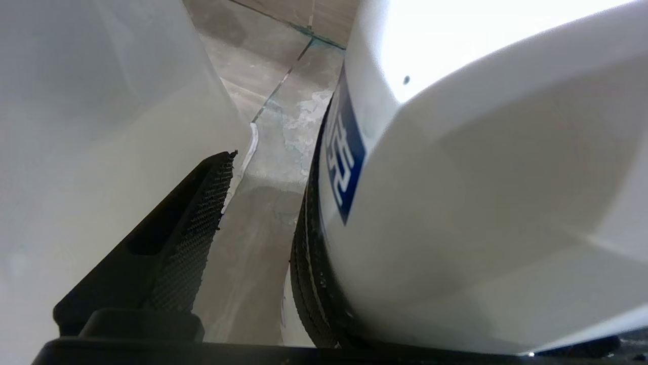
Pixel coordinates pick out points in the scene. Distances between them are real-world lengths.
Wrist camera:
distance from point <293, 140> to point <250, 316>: 18.5 cm.
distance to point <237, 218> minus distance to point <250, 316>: 4.9 cm.
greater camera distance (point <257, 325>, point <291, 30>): Point <291, 30>.
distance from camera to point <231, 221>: 29.0 cm.
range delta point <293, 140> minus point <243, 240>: 7.4 cm.
